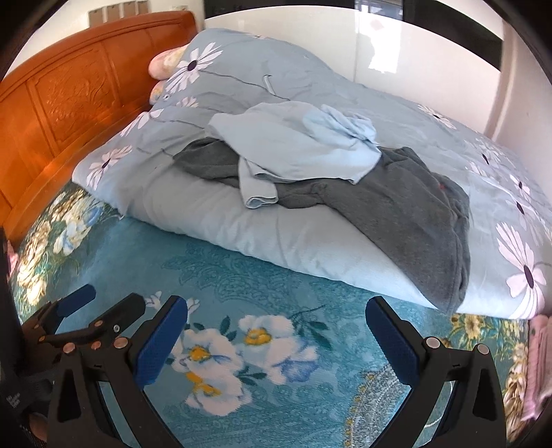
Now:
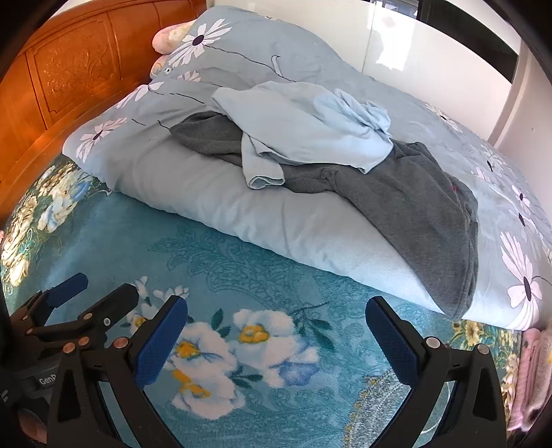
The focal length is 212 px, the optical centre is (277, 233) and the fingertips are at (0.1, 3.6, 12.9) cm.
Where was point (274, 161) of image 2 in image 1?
[269, 181]
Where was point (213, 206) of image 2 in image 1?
[216, 226]
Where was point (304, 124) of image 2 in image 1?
[295, 142]
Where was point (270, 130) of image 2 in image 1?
[263, 152]
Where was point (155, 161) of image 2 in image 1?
[162, 187]
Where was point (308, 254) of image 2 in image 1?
[303, 263]
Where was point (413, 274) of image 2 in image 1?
[402, 273]
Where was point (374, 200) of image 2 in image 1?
[362, 208]
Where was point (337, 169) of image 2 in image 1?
[326, 183]
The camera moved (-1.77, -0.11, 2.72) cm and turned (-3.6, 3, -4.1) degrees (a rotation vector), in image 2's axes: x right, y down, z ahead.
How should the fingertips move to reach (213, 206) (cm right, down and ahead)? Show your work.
In image 1: (216, 226)
Lens distortion: small
Without the rotation = (216, 226) rotated by (3.6, -3, 4.1) degrees = (205, 208)
Parallax in x = 205 − 213 = -8 px, too small to triangulate
Estimated depth ≈ 23.1 cm
Right of the camera ≈ -7.2 cm
Down from the camera ≈ -3.1 cm
Offset = (right, down, depth) − fingertips = (-7.2, -3.1, 23.1) − (0.1, 3.6, 12.9) = (-7.3, -6.7, 10.2) cm
Between the fingers? no
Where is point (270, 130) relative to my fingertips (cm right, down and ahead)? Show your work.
In image 1: (263, 152)
Lens distortion: small
Without the rotation = (263, 152) rotated by (3.6, -3, 4.1) degrees = (258, 135)
Parallax in x = 258 − 270 = -12 px
Pixels from centre = 258 − 277 = -19 px
Depth = (focal length × move right − pixels from centre × move ahead) ÷ parallax = (212 × (-1.77) − (-19) × 2.72) ÷ (-12) = (-375.24 − (-51.68)) ÷ (-12) = -323.56 ÷ (-12) = 27.0 cm
Right of the camera ≈ -0.9 cm
Down from the camera ≈ -14.3 cm
Offset = (right, down, depth) − fingertips = (-0.9, -14.3, 27.0) − (0.1, 3.6, 12.9) = (-1.0, -17.9, 14.1) cm
Between the fingers? no
